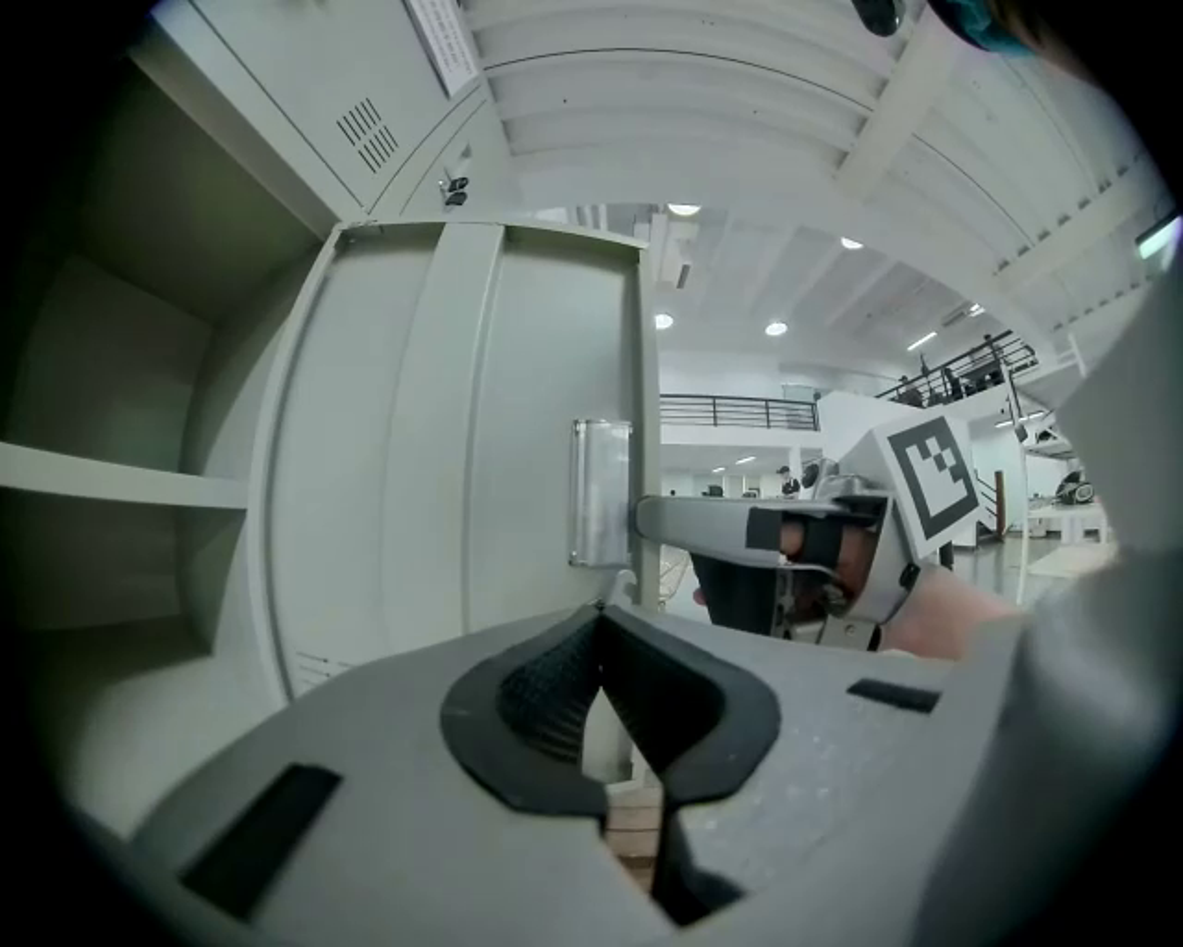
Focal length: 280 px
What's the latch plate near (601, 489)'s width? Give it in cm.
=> 3.8 centimetres
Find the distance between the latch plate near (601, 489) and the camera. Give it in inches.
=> 7.0 inches
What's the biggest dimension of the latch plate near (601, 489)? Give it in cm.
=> 9.7 centimetres
